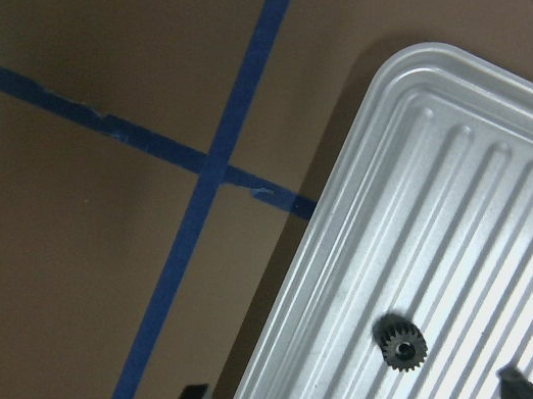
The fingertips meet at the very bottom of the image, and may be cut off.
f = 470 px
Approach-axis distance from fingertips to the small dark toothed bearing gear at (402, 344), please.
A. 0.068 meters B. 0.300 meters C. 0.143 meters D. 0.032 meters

A. 0.068 meters

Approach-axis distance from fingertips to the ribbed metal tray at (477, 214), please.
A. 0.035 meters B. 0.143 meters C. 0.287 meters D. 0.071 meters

D. 0.071 meters

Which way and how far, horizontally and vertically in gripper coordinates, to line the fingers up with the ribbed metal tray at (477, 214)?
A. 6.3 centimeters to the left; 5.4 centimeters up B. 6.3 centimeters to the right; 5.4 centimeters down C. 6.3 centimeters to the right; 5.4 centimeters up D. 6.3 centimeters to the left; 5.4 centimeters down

C. 6.3 centimeters to the right; 5.4 centimeters up

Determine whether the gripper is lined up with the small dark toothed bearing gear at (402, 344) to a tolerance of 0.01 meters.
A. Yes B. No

B. No

